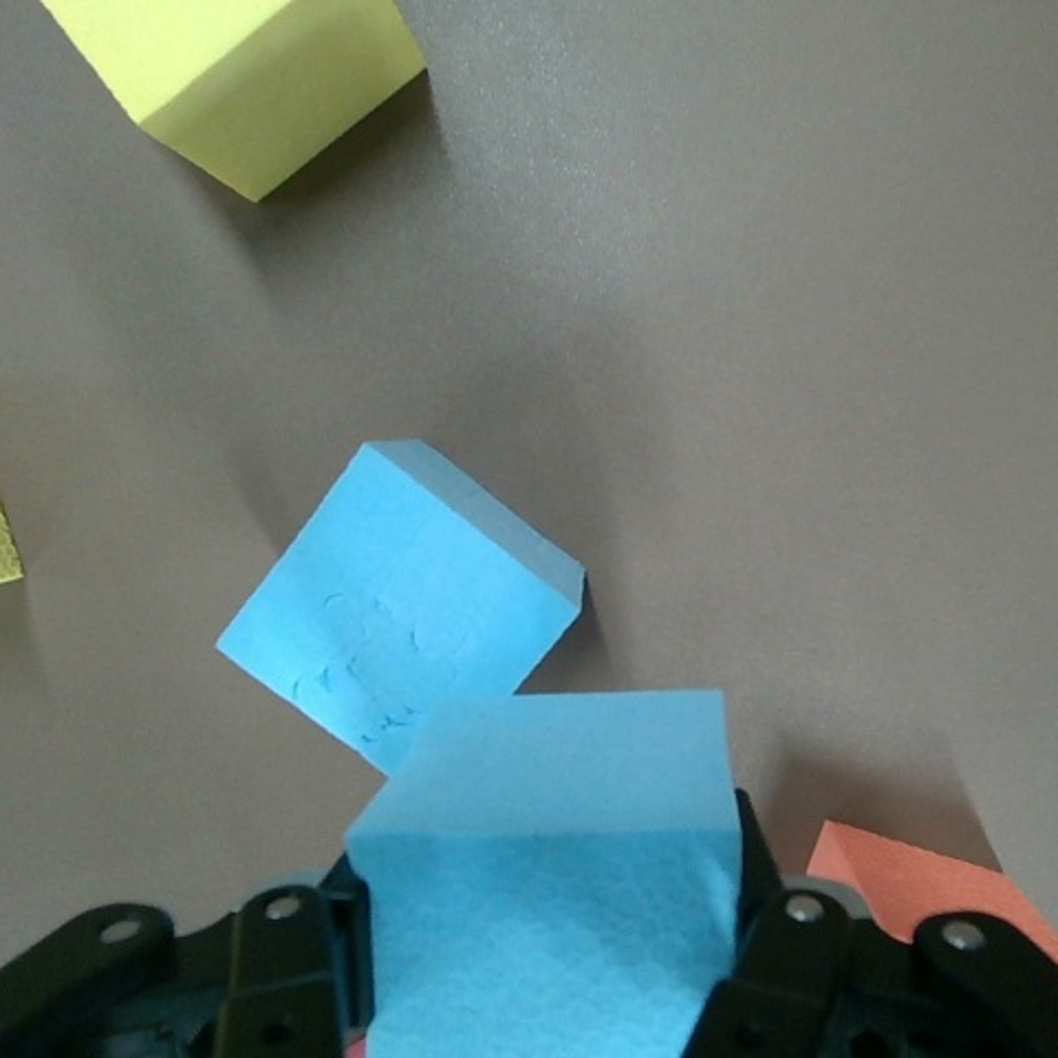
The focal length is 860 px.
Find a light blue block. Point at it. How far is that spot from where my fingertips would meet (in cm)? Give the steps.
Where the fingertips would meet: pixel (568, 861), depth ≈ 16.4 cm
Light blue block: pixel (549, 884), depth ≈ 12.1 cm
Ahead = object depth - fingertip depth = 12.1 - 16.4 = -4.3 cm
Right of the fingertips ≈ 0.0 cm
Down from the fingertips ≈ -1.3 cm
Distance = √(ahead² + right² + down²) = √((-4.3)² + 0.0² + (-1.3)²) = 4.5 cm
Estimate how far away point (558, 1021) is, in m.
0.124
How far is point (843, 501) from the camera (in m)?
0.251
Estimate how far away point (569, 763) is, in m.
0.142
